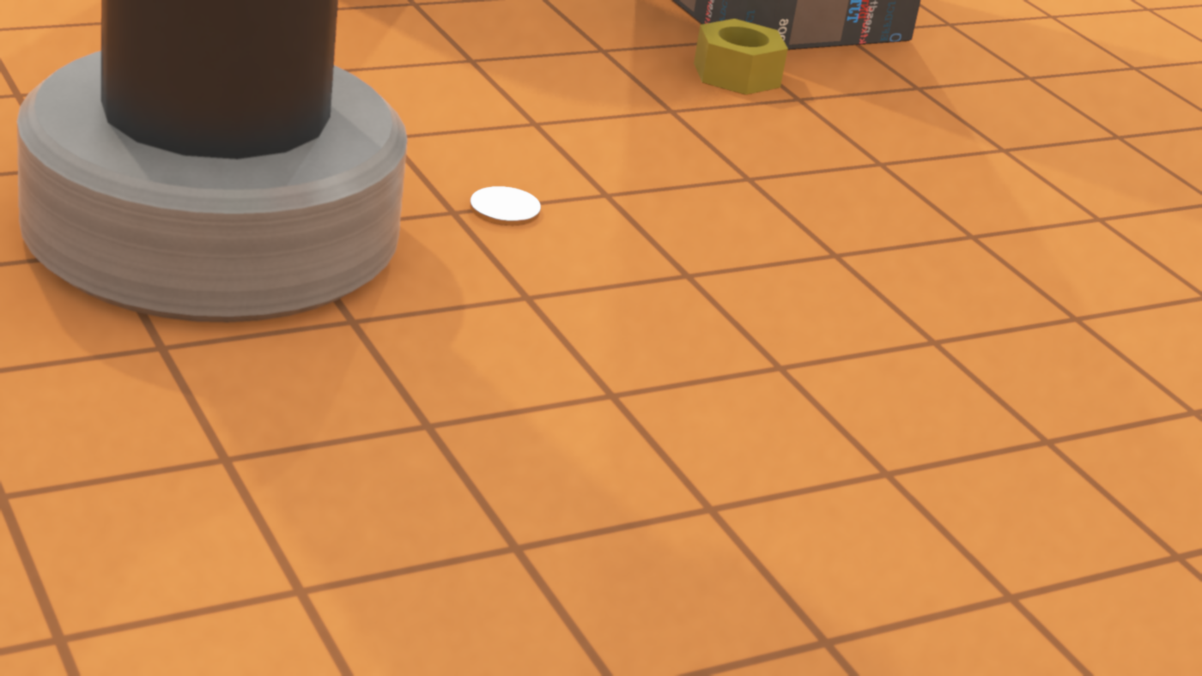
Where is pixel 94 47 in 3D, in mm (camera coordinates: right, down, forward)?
(-150, -86, 589)

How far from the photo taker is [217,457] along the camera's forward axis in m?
0.418

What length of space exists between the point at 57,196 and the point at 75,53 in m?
0.141

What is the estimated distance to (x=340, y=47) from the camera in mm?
613

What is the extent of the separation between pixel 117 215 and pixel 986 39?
35.4cm

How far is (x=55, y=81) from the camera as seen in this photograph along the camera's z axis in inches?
19.05

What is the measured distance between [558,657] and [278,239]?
0.431 ft

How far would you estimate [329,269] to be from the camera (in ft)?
1.534

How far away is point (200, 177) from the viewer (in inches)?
17.76

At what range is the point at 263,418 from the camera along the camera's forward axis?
433 mm

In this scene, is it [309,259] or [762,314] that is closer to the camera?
[309,259]

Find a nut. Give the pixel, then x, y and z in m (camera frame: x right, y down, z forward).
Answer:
[740,57], at (0.043, -0.088, 0.617)

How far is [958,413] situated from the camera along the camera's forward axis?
1.555 feet

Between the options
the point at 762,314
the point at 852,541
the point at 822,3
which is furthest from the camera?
the point at 822,3

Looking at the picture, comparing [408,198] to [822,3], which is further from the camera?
[822,3]

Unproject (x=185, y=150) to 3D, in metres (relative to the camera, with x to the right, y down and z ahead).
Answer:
(-0.096, -0.043, 0.458)

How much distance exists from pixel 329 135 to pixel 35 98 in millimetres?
70

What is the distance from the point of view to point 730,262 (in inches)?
20.66
